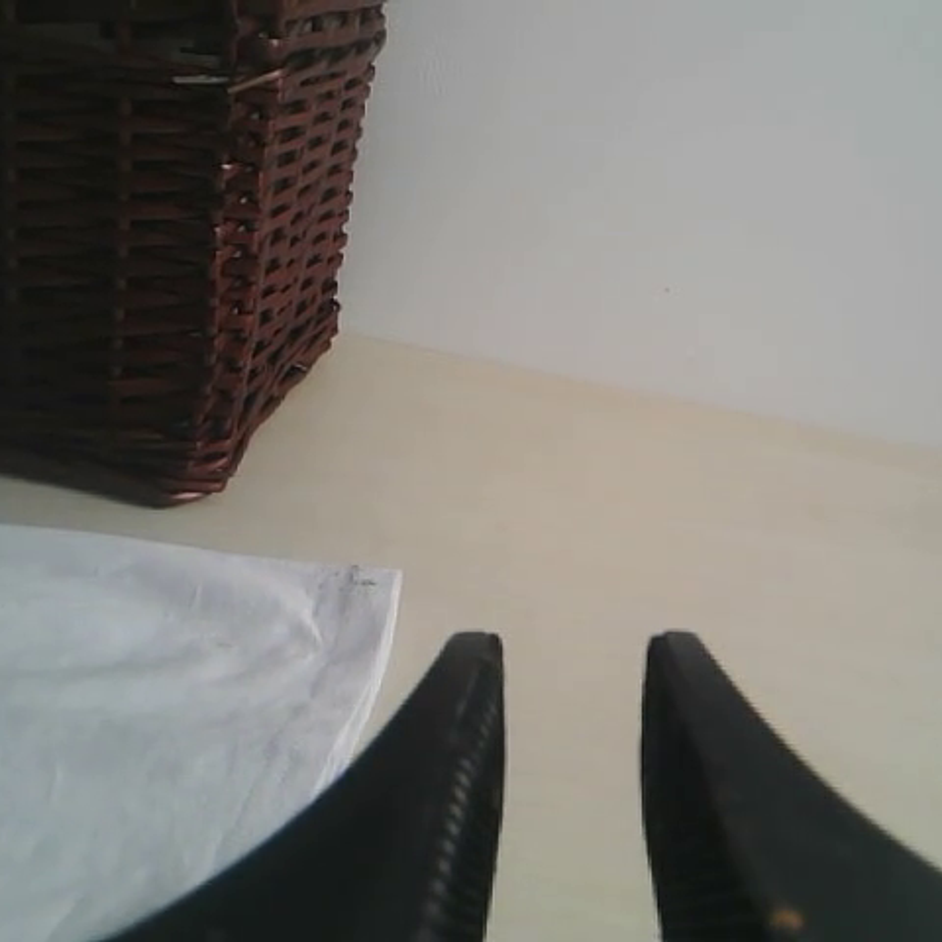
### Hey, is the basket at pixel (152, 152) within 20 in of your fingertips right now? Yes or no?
yes

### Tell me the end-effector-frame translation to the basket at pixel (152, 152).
left by 6.3 in, up by 1.6 in, forward by 11.7 in

